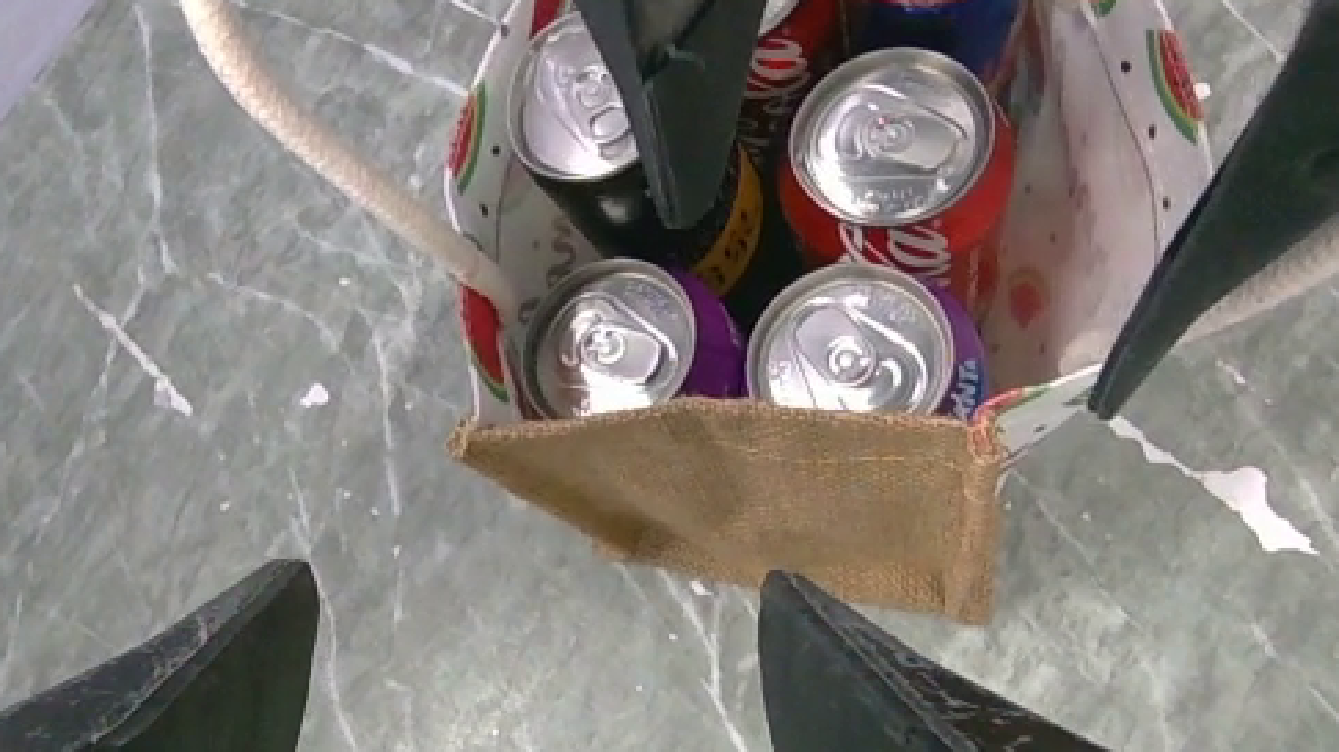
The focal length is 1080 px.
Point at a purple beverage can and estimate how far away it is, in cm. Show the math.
Position in the image: (632, 337)
Edge pixels: (525, 347), (730, 321)
Size in pixels = sqrt((730 - 525)^2 + (347 - 321)^2) = 207 px
Actual size ≈ 6.0 cm
Distance = focal length * actual size / size in pixels = 1080 * 6.0 / 207 = 31.3 cm
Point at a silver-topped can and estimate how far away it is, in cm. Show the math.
Position in the image: (858, 340)
Edge pixels: (757, 334), (952, 342)
Size in pixels = sqrt((952 - 757)^2 + (342 - 334)^2) = 195 px
Actual size ≈ 5.1 cm
Distance = focal length * actual size / size in pixels = 1080 * 5.1 / 195 = 28.2 cm
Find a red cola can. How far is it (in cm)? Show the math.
Position in the image: (899, 147)
Edge pixels: (791, 132), (1006, 202)
Size in pixels = sqrt((1006 - 791)^2 + (202 - 132)^2) = 226 px
Actual size ≈ 6.2 cm
Distance = focal length * actual size / size in pixels = 1080 * 6.2 / 226 = 29.6 cm
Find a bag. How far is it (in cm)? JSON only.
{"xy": [723, 491], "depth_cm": 31.5}
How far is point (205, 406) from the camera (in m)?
0.494
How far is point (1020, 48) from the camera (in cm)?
32.0
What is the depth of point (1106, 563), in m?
0.360
